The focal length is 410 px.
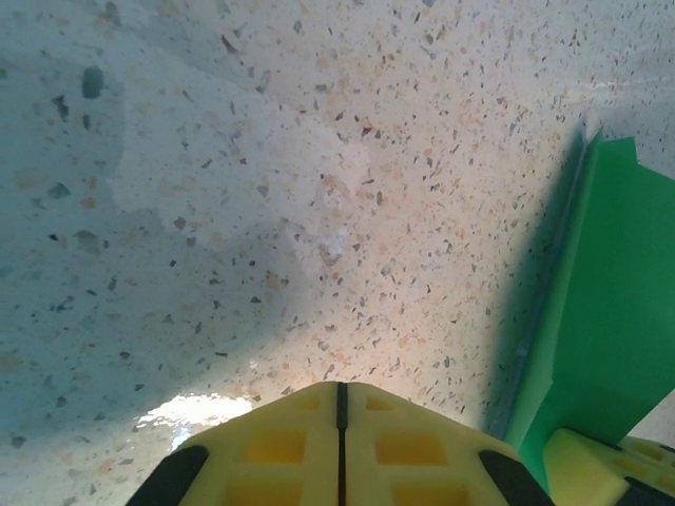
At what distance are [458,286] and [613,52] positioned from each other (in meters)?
0.120

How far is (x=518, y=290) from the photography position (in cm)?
17.0

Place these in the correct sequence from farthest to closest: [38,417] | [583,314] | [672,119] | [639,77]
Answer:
[672,119] > [639,77] > [583,314] > [38,417]

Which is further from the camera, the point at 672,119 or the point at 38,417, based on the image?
the point at 672,119

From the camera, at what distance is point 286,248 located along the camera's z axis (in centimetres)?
10.2

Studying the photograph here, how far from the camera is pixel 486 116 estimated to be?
0.132 meters

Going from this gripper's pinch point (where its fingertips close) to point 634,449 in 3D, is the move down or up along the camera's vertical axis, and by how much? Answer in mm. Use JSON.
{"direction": "down", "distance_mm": 42}

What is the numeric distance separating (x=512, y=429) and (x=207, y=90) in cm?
18.0

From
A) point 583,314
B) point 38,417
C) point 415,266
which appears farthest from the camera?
point 583,314

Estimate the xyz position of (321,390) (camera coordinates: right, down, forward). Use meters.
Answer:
(-0.003, 0.028, 0.084)

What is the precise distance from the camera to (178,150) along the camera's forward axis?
8.2 centimetres

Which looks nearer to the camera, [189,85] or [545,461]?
[189,85]

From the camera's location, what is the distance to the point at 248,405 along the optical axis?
0.107m

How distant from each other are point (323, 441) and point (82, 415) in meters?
0.054

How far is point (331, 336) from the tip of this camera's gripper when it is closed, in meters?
0.026

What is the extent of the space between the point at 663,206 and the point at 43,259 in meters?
0.192

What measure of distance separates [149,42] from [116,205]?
0.100 feet

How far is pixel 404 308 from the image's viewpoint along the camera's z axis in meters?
0.132

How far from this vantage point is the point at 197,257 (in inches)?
3.53

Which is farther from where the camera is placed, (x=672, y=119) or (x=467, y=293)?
(x=672, y=119)

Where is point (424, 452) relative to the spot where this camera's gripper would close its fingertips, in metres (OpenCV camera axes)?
(0.014, 0.001, -0.022)

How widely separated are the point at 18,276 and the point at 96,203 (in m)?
0.018

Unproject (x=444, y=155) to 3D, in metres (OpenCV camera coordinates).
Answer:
(0.033, -0.030, 0.126)

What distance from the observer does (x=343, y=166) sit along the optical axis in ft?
0.346

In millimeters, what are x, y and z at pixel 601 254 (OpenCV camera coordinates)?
(100, 1, 154)

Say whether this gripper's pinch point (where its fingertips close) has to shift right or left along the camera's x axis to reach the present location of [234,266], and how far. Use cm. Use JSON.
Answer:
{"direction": "left", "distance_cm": 2.5}

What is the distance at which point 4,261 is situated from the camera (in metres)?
0.070
